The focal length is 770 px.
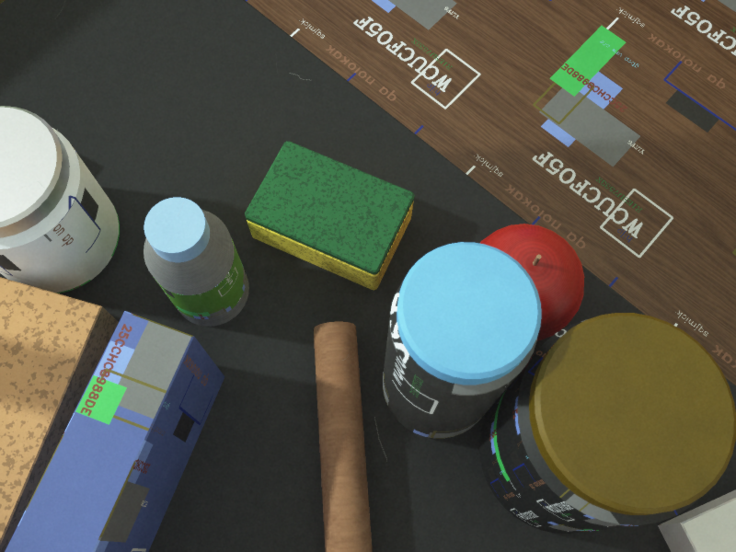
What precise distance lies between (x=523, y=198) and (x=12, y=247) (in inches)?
35.31

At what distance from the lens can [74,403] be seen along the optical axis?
1.412 feet

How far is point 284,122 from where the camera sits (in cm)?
51.6

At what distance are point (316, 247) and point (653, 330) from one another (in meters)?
0.199

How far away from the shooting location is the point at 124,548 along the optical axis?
379mm

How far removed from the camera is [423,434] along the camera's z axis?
0.435m

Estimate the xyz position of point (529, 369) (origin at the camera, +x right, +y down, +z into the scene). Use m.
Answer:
(0.070, 0.040, 0.336)

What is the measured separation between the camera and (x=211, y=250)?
396mm

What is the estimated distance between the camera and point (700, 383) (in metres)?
0.315

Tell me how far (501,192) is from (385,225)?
2.513ft

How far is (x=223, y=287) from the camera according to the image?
422 millimetres

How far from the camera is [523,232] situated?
1.404ft

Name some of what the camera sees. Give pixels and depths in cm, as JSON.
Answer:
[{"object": "sponge", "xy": [330, 214], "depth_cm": 45.5}, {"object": "bottle", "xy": [195, 261], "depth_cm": 39.2}, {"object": "jar", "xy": [609, 427], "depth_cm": 30.9}]

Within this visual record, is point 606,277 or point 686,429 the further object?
point 606,277

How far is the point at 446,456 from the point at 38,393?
22.7cm

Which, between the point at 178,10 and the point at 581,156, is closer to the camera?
the point at 178,10

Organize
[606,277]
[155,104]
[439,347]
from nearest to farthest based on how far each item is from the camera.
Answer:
[439,347] < [155,104] < [606,277]

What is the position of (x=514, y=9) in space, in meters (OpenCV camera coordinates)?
(0.247, -0.449, 1.305)
